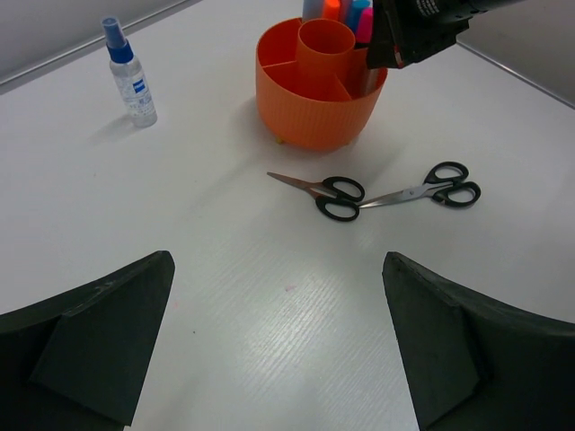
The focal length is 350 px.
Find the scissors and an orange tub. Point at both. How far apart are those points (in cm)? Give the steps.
Scissors: pixel (332, 197), depth ~ 40.8 cm
Orange tub: pixel (310, 69), depth ~ 36.8 cm
Difference across the image ~ 13.5 cm
Depth difference = 40.8 - 36.8 = 4.0 cm
Straight-line distance = sqrt(difference across the image**2 + depth difference**2) = sqrt(13.5**2 + 4.0**2) = 14.1 cm
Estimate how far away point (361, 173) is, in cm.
43.2
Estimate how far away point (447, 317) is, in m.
0.089
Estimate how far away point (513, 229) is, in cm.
41.4
